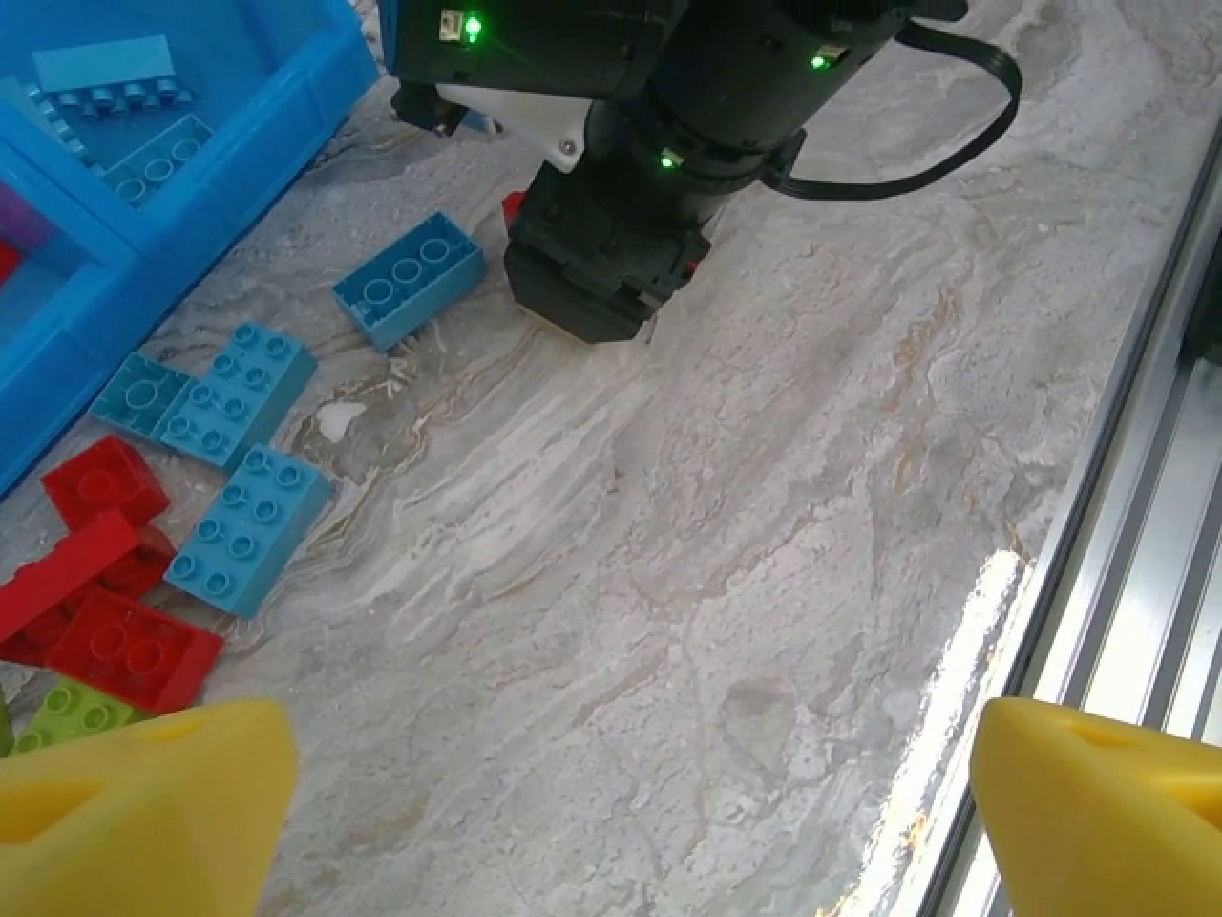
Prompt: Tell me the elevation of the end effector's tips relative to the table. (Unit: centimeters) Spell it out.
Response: Twenty centimetres.

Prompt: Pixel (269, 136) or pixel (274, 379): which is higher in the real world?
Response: Pixel (269, 136).

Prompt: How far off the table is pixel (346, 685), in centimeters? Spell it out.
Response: Zero centimetres.

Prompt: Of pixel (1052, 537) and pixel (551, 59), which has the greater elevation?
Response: Pixel (551, 59).

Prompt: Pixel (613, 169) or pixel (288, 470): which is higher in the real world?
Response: Pixel (613, 169).

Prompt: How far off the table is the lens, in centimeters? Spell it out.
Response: Thirty centimetres.

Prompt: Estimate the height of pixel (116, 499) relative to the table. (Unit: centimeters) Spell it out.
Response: Two centimetres.

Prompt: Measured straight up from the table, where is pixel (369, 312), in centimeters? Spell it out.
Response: Two centimetres.

